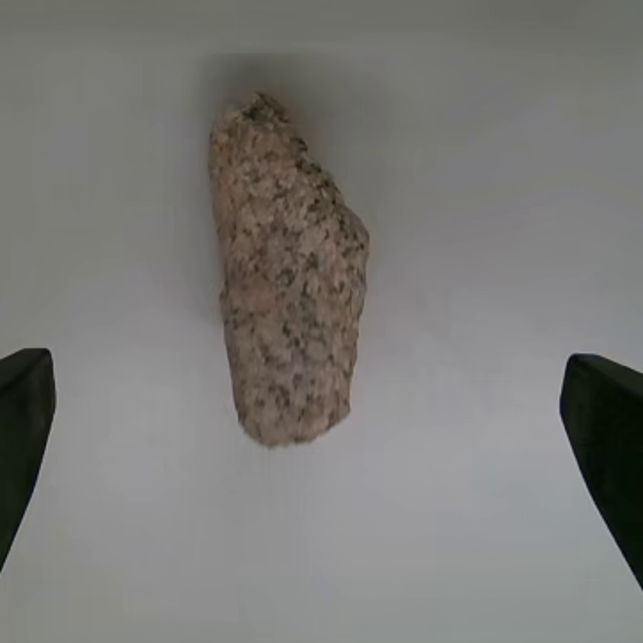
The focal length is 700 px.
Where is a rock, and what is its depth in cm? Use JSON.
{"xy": [295, 244], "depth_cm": 13.2}
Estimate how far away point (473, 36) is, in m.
0.151
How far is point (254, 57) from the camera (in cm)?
15.3
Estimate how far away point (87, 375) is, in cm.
17.7
